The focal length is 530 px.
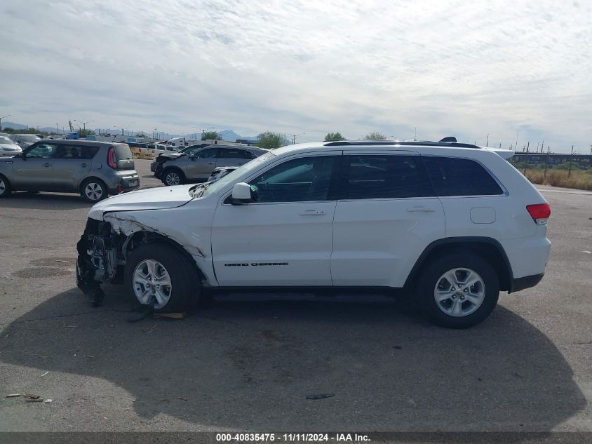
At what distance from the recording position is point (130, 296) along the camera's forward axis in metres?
5.67

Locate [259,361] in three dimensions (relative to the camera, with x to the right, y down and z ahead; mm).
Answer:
(-324, 1228, 4688)

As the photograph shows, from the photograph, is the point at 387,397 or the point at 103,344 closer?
the point at 387,397

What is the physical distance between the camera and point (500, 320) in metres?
5.85

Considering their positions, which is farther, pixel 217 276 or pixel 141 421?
pixel 217 276

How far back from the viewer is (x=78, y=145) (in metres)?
14.5

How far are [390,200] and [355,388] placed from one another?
6.66 ft

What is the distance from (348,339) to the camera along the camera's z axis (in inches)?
206

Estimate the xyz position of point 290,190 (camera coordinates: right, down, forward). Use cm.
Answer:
(-5, -33, 552)

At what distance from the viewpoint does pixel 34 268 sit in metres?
7.41

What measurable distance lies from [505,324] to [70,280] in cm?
531

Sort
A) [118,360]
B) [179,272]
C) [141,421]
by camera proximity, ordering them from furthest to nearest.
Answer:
[179,272]
[118,360]
[141,421]

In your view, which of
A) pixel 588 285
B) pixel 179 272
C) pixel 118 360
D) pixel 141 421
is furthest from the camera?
pixel 588 285

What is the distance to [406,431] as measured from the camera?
3628mm

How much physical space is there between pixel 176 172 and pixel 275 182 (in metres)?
14.7

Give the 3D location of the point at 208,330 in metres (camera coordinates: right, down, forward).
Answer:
(-0.88, 1.09, 5.35)

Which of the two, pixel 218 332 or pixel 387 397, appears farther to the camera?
pixel 218 332

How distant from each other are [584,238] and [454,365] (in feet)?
26.6

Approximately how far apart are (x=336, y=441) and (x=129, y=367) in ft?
6.41

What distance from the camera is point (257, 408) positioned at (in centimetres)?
389

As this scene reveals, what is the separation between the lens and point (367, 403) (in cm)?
399

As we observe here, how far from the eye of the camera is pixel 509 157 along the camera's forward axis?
5998 mm

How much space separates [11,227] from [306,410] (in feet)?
29.1
